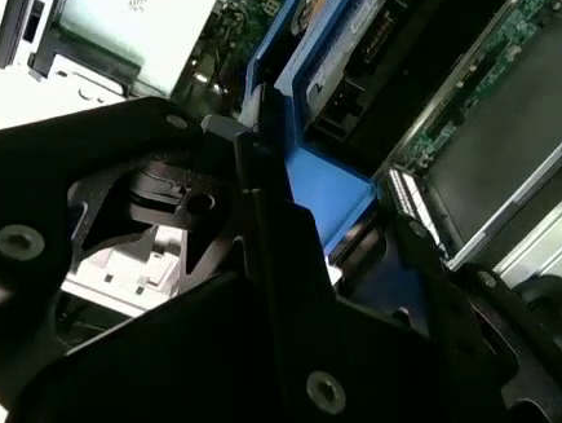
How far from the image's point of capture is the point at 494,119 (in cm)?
43.1

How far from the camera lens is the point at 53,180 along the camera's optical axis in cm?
7.9

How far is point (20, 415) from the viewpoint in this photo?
57 mm

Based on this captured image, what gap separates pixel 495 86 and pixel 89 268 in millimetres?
482

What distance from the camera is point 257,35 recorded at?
1.413ft

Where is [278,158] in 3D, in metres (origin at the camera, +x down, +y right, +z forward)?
(-0.012, -0.001, 0.117)

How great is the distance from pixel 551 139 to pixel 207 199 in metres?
0.306

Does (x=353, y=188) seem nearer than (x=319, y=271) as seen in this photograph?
No

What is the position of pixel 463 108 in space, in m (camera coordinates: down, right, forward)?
(-0.096, 0.169, 0.470)

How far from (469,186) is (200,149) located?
1.142ft

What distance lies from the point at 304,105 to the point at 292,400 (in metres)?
0.099

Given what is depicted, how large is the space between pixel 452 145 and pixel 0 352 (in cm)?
46.6

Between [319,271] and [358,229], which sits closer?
[319,271]

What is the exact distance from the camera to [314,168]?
13.3cm

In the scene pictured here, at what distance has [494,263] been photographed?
37.3cm

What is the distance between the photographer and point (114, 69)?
11.71 inches

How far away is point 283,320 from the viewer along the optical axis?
2.93 inches

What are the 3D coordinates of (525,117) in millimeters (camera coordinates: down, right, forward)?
(-72, 187, 388)

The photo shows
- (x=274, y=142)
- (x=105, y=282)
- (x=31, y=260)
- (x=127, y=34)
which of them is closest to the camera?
(x=31, y=260)

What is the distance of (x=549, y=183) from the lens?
1.108ft

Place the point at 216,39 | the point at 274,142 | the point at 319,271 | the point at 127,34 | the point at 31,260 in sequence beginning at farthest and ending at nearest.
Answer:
the point at 216,39 → the point at 127,34 → the point at 274,142 → the point at 319,271 → the point at 31,260

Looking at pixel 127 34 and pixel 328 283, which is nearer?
pixel 328 283
